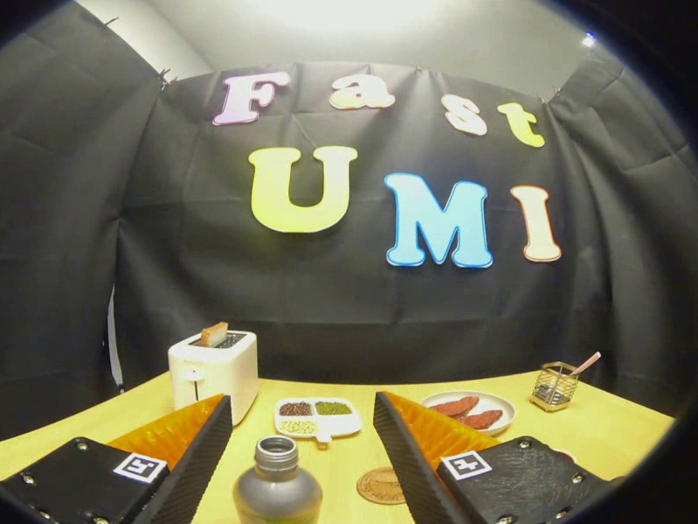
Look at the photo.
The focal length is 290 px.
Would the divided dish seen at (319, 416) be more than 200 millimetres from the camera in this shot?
yep
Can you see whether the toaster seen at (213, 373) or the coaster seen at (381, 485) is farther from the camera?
Looks like the toaster.
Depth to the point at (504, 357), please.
It's 74.8 centimetres away.
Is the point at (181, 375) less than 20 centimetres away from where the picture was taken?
nope
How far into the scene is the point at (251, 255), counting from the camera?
About 71.0 centimetres from the camera.
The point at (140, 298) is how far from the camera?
Somewhere near 64.6 centimetres.
